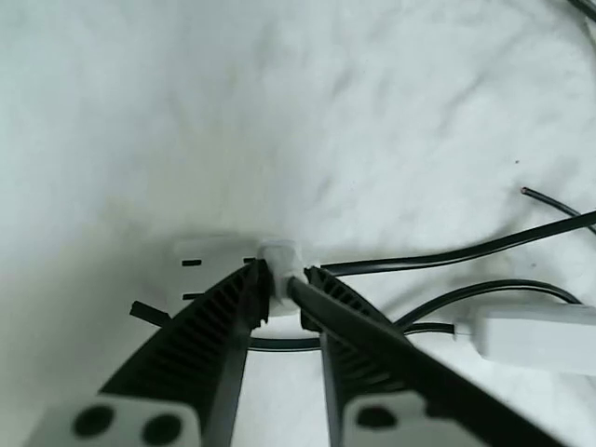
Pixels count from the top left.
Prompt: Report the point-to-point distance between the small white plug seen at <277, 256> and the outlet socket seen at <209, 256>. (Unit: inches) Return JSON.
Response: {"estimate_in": 1.6}

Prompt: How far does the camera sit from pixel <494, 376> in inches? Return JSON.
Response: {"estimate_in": 7.1}

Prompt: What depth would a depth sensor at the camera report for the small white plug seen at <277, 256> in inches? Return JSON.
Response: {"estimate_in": 5.6}

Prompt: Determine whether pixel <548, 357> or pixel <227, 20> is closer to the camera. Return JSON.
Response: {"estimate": "pixel <548, 357>"}

